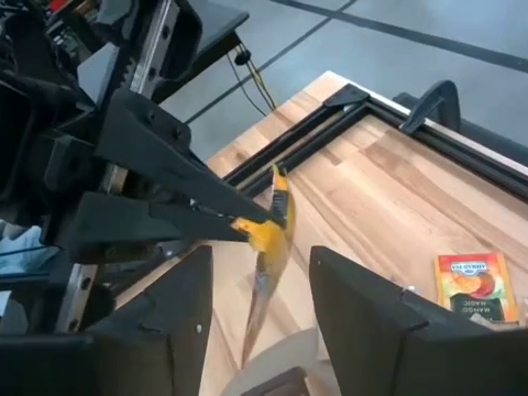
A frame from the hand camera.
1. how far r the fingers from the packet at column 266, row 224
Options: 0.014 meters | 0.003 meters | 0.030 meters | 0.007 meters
0.030 meters
